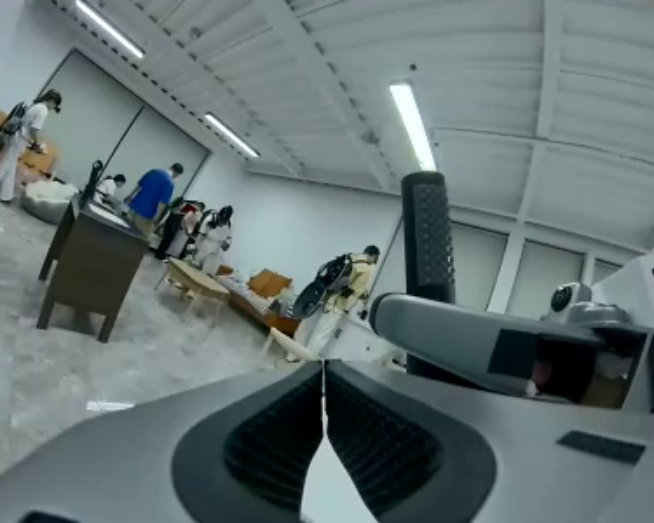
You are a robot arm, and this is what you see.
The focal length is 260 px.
Query: Which is farther from the spot the photo was taken from, pixel [346, 42] or pixel [173, 288]?
A. pixel [173, 288] B. pixel [346, 42]
Result: A
Query: is pixel [204, 307] closer than 6.5 feet to the camera
A. Yes B. No
Result: B
Query: distance camera pixel [215, 96]
A. 7.0 feet B. 15.6 feet C. 10.4 feet
Result: C
Query: What margin of depth does pixel [452, 180] have over pixel [180, 386]?
A. 3.8 feet B. 5.4 feet C. 7.8 feet D. 2.6 feet
Result: B
Query: Let me know the depth of pixel [480, 60].
A. 3.1 feet B. 11.7 feet C. 7.5 feet D. 4.8 feet
Result: D
